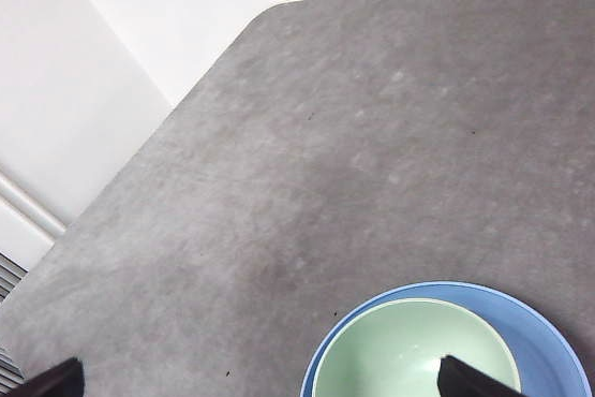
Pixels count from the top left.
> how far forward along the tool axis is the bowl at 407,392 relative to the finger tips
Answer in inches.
Something like 8.2 in.
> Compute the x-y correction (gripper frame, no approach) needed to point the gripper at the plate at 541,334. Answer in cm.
Move the gripper 19.5 cm right and 10.0 cm down.
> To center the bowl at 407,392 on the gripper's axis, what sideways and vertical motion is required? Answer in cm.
In the gripper's own frame, pointing the fingers straight at the bowl at 407,392 calls for a shift of 11.4 cm right and 16.3 cm down.
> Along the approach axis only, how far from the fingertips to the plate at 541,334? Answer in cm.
19.0 cm in the pointing direction.
